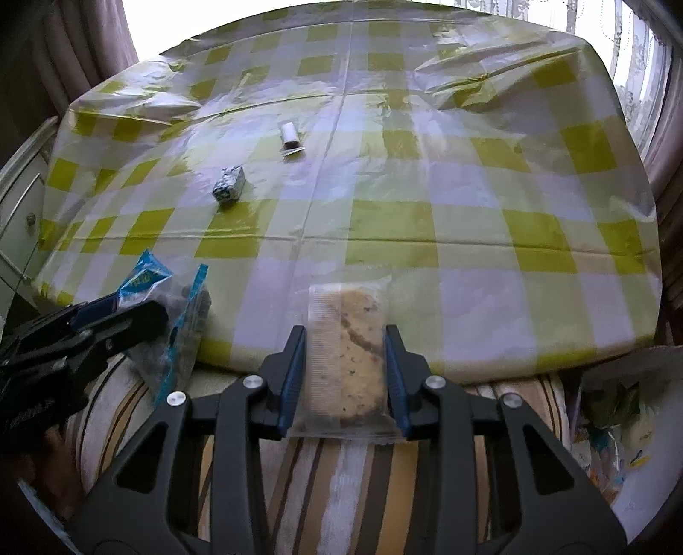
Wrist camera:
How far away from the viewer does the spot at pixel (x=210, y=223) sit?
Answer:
The camera is 18.8 cm from the spot at pixel (x=210, y=223).
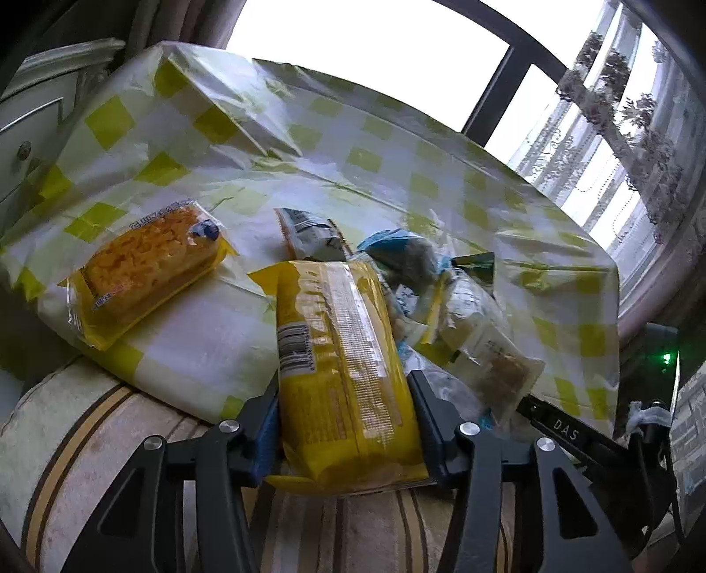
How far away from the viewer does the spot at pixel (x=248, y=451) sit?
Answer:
The camera is 6.8 cm from the spot at pixel (x=248, y=451).
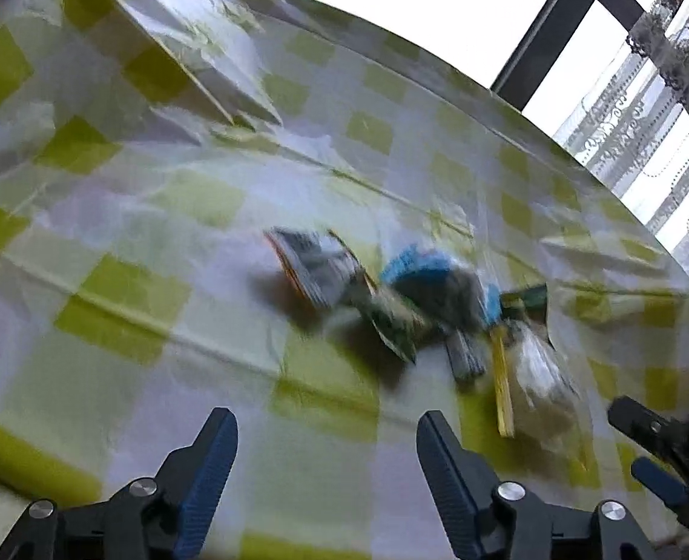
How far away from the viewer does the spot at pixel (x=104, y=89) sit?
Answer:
The camera is 23.4 cm from the spot at pixel (x=104, y=89).
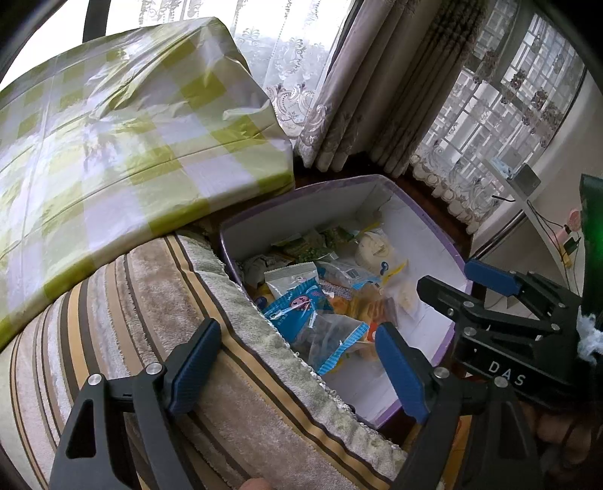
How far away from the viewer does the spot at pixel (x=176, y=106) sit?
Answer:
The camera is 24.5 cm from the spot at pixel (x=176, y=106).
